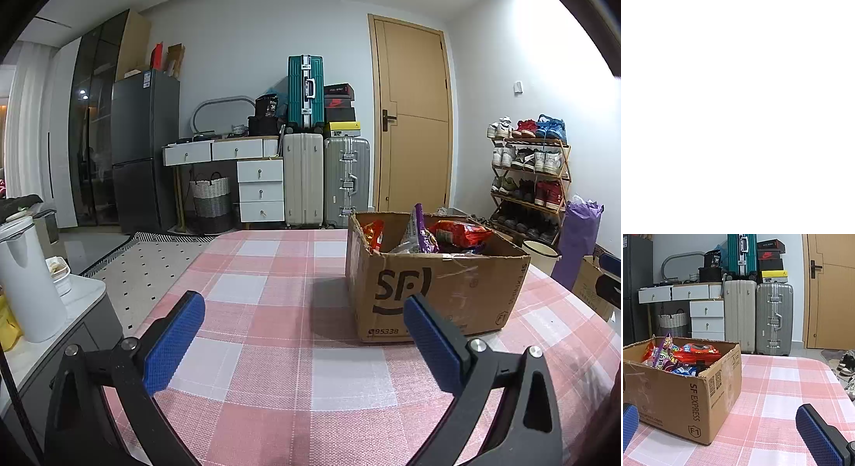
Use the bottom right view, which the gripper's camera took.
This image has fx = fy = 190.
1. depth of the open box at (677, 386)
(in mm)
233 mm.
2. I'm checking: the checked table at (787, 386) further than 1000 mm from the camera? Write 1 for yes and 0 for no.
0
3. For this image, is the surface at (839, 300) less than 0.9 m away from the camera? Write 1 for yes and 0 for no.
0
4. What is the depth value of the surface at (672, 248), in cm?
228.3 cm.
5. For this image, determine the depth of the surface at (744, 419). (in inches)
12.6 in.
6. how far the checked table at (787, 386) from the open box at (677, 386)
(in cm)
28.4 cm.
